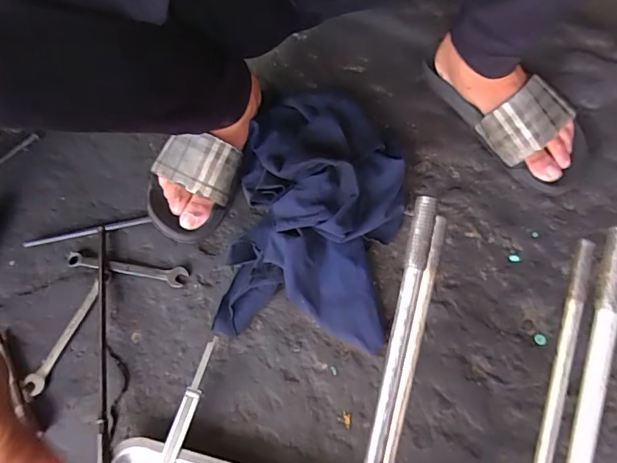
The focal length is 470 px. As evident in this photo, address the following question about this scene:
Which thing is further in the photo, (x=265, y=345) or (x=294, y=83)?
(x=294, y=83)

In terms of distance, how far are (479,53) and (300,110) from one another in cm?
23.4

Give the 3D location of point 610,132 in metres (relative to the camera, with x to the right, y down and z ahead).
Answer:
(0.412, -0.135, 0.635)

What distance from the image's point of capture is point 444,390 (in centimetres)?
51.4

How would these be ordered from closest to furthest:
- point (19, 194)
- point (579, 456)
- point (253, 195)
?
point (579, 456)
point (253, 195)
point (19, 194)

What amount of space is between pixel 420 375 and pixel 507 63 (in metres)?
0.379

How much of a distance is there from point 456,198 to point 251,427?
0.380 metres

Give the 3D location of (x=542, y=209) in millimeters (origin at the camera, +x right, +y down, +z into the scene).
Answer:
(302, -29, 602)

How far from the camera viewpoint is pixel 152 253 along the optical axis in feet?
1.974

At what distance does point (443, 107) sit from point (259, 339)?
1.348ft

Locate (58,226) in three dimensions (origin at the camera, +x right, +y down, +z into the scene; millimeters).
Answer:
(-334, -7, 623)

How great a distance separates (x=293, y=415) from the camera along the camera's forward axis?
0.512 m

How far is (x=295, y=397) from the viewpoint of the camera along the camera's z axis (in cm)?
52.1

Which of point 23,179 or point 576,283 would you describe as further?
point 23,179

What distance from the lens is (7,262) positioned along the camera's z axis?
0.598m

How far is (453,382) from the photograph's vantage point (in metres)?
0.519

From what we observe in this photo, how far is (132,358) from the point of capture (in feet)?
1.785

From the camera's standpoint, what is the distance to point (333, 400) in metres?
0.518

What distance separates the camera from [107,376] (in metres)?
0.525

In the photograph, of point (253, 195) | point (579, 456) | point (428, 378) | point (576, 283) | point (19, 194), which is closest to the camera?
point (579, 456)

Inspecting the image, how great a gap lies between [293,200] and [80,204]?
0.306 metres

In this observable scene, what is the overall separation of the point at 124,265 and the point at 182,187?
4.89 inches

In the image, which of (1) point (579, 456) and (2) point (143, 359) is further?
(2) point (143, 359)
